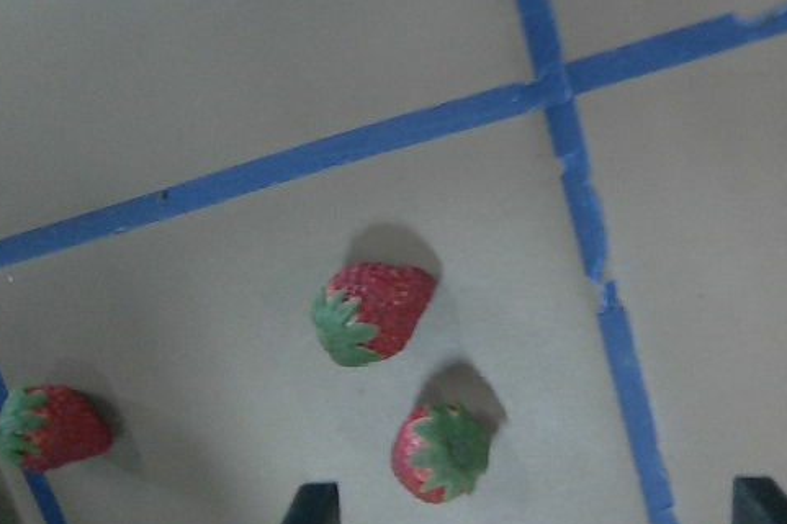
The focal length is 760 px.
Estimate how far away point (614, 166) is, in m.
0.232
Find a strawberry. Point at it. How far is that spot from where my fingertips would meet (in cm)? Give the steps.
Where the fingertips would meet: at (532, 508), depth ≈ 16.0 cm
Strawberry: at (368, 307), depth ≈ 23.3 cm
Ahead = object depth − fingertip depth = 23.3 − 16.0 = 7.3 cm
Right of the fingertips ≈ -4.5 cm
Down from the fingertips ≈ -3.6 cm
Total distance = √(ahead² + right² + down²) = √(7.3² + (-4.5)² + (-3.6)²) = 9.3 cm
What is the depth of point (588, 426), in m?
0.257
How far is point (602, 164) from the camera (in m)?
0.233
